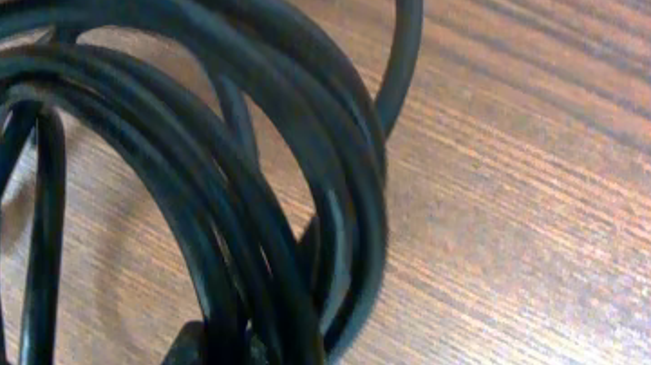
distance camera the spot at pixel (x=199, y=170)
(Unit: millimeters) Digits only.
95
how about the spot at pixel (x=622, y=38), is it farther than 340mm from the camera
no
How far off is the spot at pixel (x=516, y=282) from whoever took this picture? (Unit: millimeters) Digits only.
196
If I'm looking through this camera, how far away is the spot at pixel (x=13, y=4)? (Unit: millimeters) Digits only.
78
